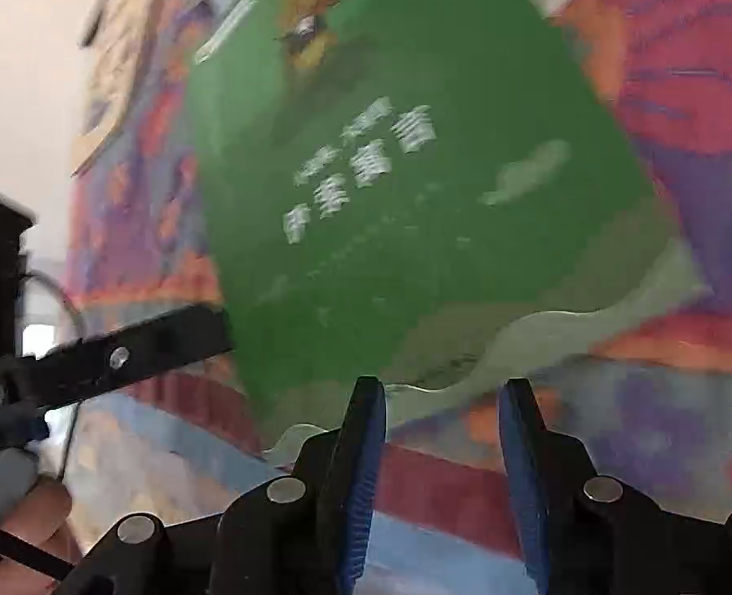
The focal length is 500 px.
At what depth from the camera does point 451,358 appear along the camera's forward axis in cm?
14.5

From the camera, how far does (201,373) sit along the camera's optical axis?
24.5 centimetres

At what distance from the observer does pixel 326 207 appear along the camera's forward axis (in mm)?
181

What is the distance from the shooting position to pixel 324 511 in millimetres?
83

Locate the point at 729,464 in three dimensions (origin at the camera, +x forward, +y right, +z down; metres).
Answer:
(0.093, 0.085, 0.042)

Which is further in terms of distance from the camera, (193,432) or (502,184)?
(193,432)

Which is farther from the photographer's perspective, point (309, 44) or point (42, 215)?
point (42, 215)

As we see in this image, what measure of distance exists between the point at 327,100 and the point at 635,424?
15.3 centimetres

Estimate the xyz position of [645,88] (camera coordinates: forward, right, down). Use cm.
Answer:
(10.5, 7.0, -5.3)

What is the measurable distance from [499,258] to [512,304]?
0.043ft

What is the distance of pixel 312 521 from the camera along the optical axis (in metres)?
0.085

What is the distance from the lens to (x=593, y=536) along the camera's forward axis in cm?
7.3

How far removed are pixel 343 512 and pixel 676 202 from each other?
10.0 centimetres

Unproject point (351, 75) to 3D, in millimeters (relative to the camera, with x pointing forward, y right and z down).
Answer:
(173, -7, -81)

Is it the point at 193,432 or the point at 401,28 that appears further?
the point at 193,432

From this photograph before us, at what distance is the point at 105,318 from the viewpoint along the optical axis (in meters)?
0.360

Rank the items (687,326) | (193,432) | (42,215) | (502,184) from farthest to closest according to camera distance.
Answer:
(42,215) > (193,432) > (502,184) > (687,326)

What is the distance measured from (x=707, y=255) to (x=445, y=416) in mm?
87

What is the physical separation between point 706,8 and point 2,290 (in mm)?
282

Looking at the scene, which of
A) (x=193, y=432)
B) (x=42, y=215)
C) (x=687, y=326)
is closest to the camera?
(x=687, y=326)

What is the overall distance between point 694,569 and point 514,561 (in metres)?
0.076

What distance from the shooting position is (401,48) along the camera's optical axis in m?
0.157

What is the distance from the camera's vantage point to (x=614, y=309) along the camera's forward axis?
0.113 metres
